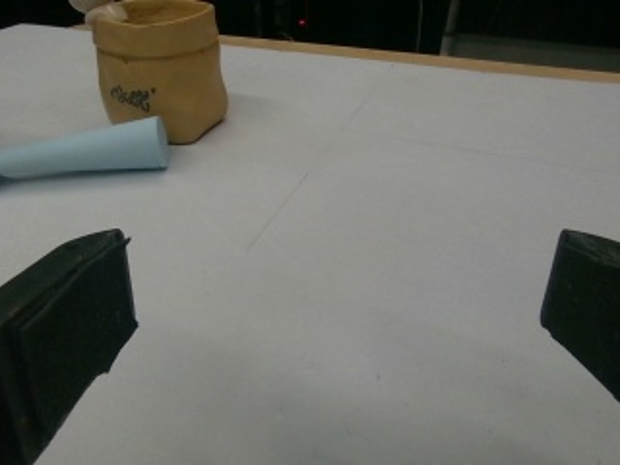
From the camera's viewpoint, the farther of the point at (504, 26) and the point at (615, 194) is the point at (504, 26).
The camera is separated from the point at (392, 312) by seventeen centimetres.
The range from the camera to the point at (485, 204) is twenty-two centimetres.
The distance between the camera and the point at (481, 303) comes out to seventeen centimetres.
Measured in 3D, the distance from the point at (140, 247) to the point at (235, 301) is six centimetres.
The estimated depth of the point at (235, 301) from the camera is eighteen centimetres.
